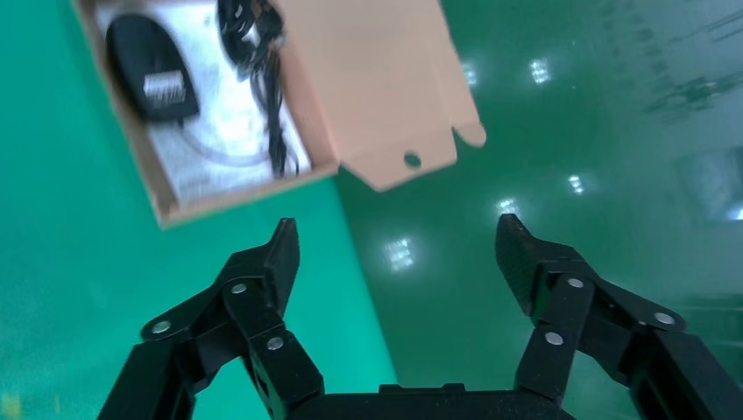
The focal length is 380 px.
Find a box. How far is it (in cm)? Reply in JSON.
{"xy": [174, 207], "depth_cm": 35.3}
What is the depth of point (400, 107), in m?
0.444
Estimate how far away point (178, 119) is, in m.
0.362
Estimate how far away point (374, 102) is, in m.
0.427
